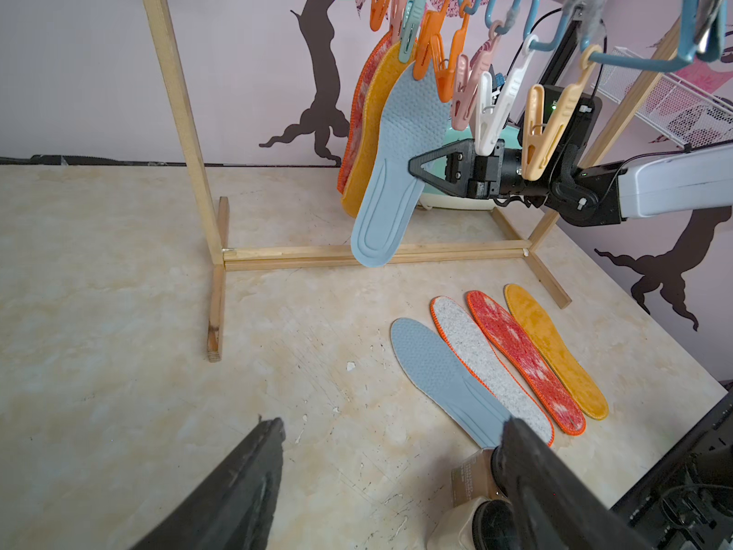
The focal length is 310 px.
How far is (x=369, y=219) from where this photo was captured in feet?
1.189

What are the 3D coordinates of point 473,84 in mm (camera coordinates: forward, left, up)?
(261, -96, 159)

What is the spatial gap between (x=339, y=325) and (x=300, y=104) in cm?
44.9

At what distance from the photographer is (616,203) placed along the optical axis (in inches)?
12.13

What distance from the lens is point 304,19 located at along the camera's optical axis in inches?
21.06

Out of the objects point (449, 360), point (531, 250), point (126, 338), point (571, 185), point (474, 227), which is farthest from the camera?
point (474, 227)

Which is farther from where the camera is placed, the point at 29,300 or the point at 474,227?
the point at 474,227

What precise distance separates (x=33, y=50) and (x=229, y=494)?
2.195 feet

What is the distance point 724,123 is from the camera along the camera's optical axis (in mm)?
524

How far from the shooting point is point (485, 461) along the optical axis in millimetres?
287

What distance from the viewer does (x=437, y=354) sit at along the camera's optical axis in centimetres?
44.5

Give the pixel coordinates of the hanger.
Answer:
(641, 63)

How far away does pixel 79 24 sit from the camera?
448 millimetres

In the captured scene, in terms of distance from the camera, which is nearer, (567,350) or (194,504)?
(194,504)

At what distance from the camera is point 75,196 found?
49.0 cm

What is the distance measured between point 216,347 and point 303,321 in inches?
4.38

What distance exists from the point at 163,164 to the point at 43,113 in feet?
0.520

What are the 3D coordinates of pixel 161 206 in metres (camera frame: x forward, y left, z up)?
(0.515, 0.327, 0.105)
